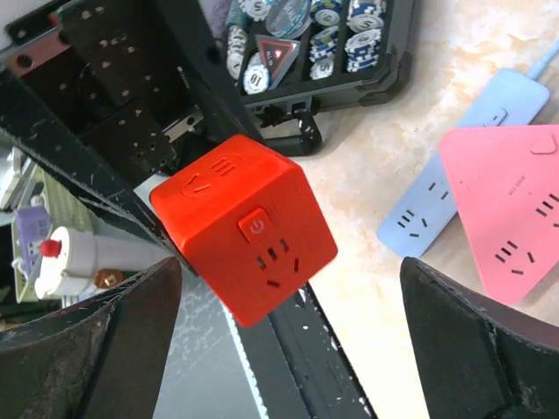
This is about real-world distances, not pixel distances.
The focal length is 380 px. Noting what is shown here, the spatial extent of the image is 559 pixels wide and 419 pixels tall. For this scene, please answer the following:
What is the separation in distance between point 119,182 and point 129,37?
0.230ft

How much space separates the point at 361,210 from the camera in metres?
0.394

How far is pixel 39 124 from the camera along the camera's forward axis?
0.540 feet

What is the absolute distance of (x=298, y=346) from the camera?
0.409m

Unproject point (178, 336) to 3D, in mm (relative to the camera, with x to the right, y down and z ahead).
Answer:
(-144, 183, 550)

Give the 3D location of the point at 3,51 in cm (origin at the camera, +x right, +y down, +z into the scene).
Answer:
(-11.6, -6.7, 16.5)

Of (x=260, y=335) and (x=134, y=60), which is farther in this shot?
(x=260, y=335)

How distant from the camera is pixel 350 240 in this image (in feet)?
1.297

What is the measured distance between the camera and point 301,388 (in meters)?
0.393

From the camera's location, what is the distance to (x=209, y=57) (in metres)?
0.192

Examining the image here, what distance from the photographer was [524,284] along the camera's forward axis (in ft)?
0.827

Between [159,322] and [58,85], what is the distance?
135 millimetres

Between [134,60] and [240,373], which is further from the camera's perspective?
[240,373]

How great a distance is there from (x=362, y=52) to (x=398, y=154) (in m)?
0.107

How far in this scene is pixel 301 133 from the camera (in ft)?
1.412

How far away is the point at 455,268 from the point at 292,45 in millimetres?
304
